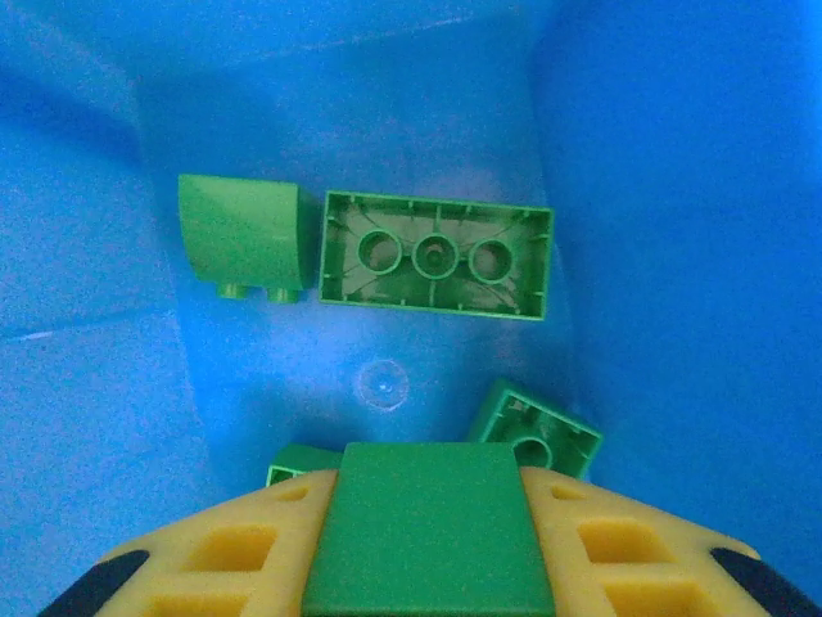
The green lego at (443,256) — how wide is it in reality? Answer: 1.2 inches
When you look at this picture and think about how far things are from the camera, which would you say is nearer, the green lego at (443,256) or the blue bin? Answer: The blue bin
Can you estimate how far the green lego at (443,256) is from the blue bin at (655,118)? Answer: 2.6 inches
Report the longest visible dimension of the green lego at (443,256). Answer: 2.5 inches
